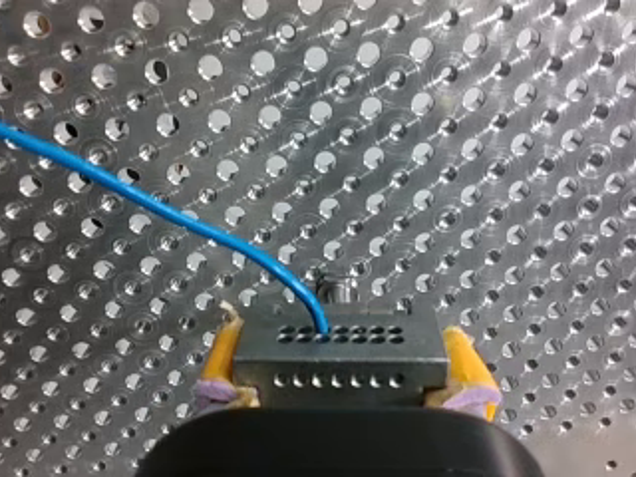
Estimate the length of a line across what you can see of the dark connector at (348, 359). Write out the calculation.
Physical size ≈ 4.7 cm
Edge pixels: (234, 350), (446, 367)
Size in pixels = √((446 - 234)² + (367 - 350)²) = 213 px
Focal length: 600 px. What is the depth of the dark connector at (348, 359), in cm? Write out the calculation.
Distance = focal length × physical size / size in pixels = 600 × 4.7 / 213 = 13.2 cm
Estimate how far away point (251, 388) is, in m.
0.133
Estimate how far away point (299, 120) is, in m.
0.236
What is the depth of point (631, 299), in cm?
27.5
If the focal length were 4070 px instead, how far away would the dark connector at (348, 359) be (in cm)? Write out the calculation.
Distance = focal length × physical size / size in pixels = 4070 × 4.7 / 213 = 89.8 cm
